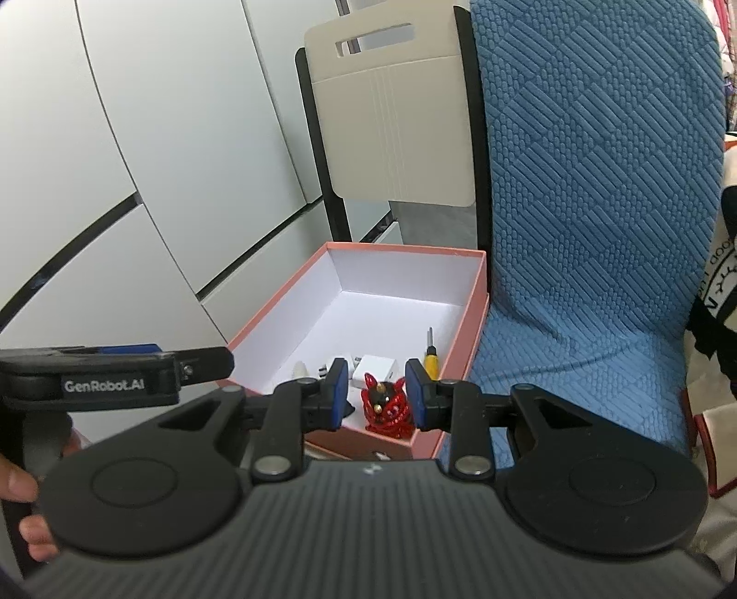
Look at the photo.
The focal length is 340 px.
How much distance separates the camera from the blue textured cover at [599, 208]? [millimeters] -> Roughly 392 millimetres.
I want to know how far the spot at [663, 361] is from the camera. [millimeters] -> It's roughly 382 millimetres from the lens.
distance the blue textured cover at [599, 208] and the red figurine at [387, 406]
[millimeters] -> That's roughly 383 millimetres.
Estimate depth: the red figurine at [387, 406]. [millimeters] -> Roughly 381 millimetres from the viewpoint.
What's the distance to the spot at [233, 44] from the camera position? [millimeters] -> The spot at [233, 44] sits about 551 millimetres away.
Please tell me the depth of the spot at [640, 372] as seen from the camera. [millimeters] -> 385 millimetres from the camera.
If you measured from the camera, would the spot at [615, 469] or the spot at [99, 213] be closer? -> The spot at [615, 469] is nearer.
